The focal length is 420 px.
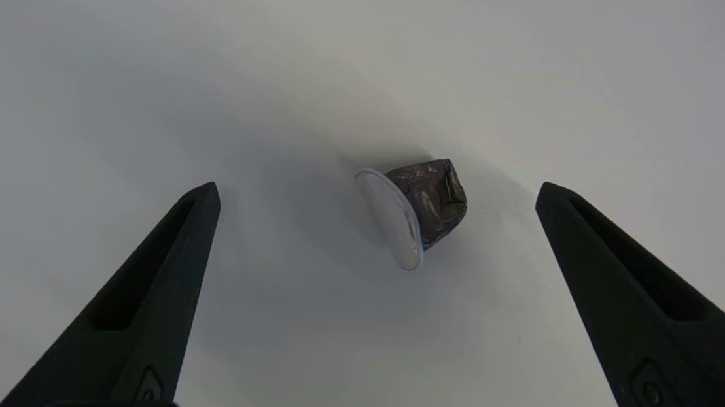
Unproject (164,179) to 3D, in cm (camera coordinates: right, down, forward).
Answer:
(-7.2, -0.8, 15.1)

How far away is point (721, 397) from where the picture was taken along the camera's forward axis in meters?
0.06

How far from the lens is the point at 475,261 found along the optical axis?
162 mm

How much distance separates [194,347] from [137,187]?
2.51 inches

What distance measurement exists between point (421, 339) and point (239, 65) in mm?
122

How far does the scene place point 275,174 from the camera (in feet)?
0.50

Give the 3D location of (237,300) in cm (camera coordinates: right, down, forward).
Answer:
(-4.7, 3.7, 15.7)

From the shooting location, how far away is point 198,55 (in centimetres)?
14.8

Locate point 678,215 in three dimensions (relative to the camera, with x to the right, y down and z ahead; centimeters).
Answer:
(12.3, 0.5, 16.6)

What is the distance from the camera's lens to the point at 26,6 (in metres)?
0.14

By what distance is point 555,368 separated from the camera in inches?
6.60

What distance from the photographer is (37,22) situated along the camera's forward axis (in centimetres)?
14.4

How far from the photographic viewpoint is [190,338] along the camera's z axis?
0.514ft

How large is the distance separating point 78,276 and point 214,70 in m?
0.09

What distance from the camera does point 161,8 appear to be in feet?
0.48

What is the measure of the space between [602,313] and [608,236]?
1.7 cm

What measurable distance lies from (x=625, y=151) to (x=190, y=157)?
162mm

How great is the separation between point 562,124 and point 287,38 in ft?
0.35
